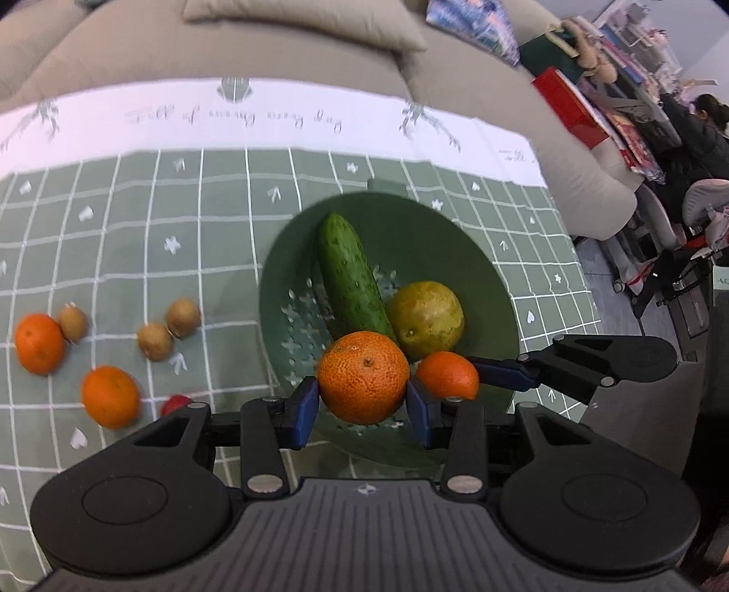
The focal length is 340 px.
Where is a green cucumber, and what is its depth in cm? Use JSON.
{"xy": [353, 293], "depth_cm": 23.4}
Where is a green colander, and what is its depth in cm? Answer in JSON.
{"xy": [411, 243], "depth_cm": 28.0}
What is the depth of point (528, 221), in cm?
45.7
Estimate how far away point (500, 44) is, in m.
0.71
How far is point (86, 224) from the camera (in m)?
0.22
